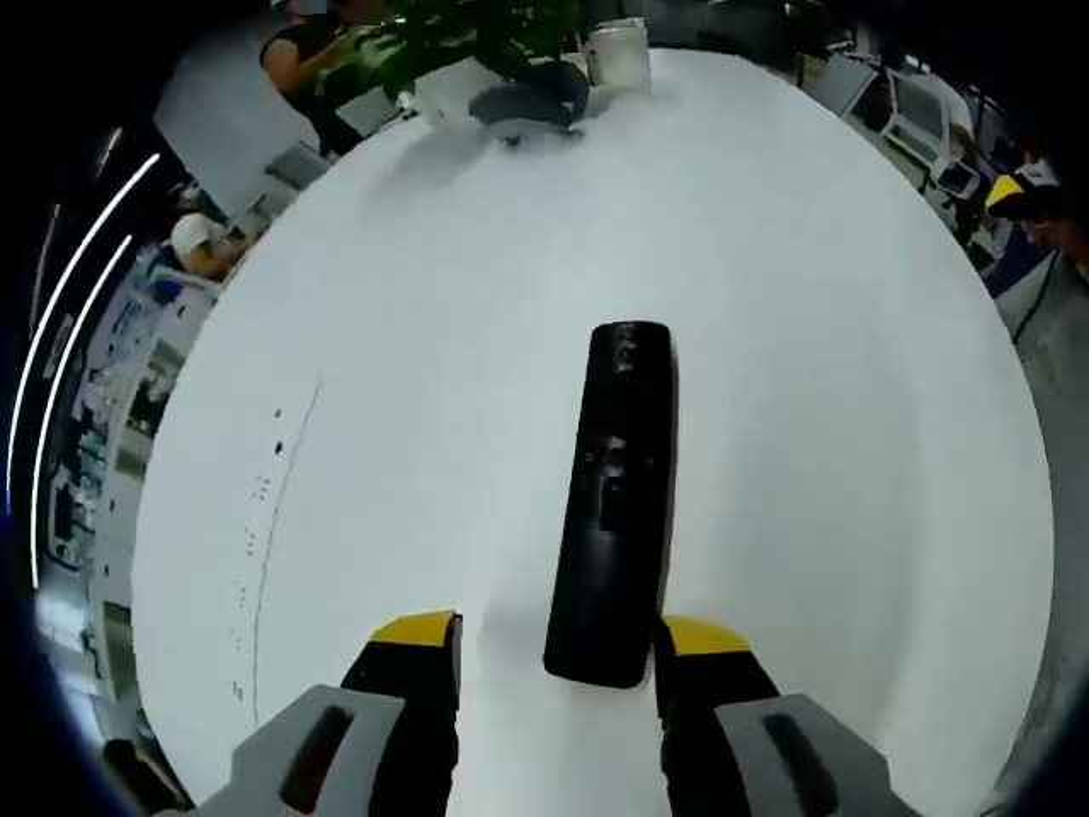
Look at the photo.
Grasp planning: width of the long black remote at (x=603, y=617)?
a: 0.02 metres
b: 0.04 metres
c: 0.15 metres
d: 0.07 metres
b: 0.04 metres
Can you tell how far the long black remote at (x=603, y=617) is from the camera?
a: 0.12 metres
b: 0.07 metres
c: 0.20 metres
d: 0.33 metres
a: 0.12 metres
